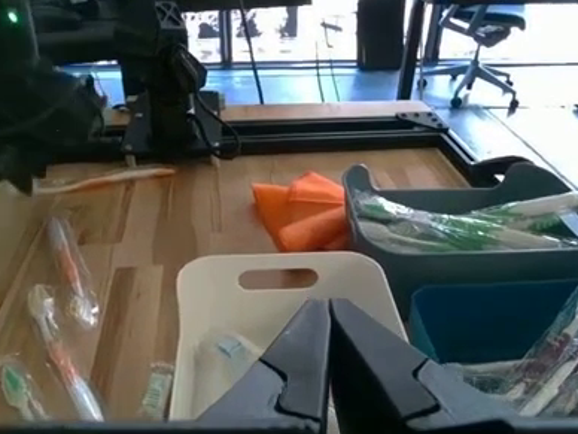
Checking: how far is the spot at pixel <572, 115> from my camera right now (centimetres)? 319.4 cm
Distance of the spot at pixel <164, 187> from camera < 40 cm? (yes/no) No
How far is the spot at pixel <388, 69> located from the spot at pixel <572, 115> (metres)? 1.270 m
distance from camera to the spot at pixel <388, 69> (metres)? 3.506 m
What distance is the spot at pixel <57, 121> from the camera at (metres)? 0.458 m
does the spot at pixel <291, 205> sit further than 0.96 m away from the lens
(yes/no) No
